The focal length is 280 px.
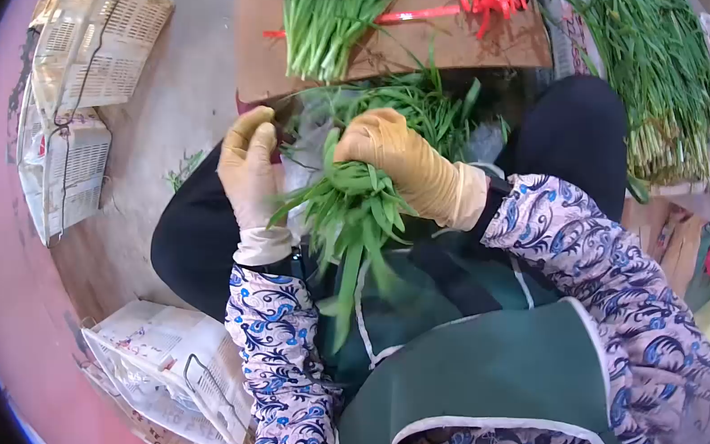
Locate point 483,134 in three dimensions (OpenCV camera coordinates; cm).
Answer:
(27.1, -18.6, 52.5)

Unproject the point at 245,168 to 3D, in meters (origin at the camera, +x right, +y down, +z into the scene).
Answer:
(-0.106, -0.050, 0.250)

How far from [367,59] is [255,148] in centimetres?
26.5

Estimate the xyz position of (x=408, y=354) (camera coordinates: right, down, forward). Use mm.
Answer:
(40, 105, 199)

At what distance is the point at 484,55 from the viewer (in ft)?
1.220

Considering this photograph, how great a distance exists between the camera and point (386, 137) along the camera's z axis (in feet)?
0.731

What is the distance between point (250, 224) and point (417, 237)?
0.239 m

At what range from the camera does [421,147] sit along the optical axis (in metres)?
0.229

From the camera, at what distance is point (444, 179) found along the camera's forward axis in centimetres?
23.4

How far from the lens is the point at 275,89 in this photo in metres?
0.430

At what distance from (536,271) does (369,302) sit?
197mm

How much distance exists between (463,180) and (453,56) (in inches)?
11.13

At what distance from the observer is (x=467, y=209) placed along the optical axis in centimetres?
23.6

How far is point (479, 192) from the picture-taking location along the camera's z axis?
0.235 m

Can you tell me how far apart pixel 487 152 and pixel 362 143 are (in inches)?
15.29

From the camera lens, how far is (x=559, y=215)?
7.97 inches

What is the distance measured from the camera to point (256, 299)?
0.254 metres
